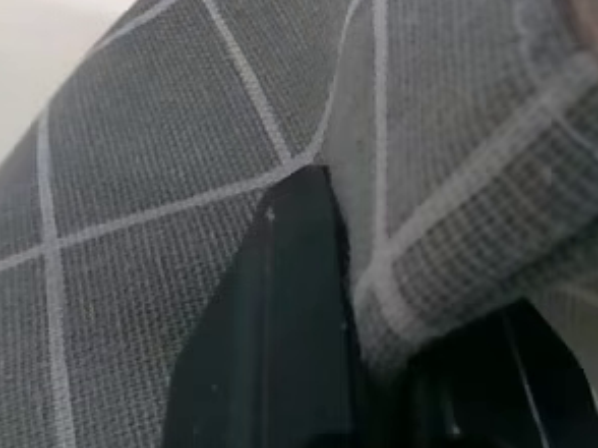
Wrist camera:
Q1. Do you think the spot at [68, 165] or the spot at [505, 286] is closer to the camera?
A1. the spot at [505, 286]

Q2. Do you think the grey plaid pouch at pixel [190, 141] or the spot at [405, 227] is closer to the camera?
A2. the spot at [405, 227]

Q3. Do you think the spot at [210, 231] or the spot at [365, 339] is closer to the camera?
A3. the spot at [365, 339]

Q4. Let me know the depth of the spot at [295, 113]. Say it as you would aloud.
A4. one hundred three millimetres

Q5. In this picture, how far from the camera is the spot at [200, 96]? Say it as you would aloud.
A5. one hundred eleven millimetres

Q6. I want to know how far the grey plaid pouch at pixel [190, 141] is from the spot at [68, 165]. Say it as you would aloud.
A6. eighteen millimetres

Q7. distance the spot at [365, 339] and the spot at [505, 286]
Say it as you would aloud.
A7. twelve millimetres

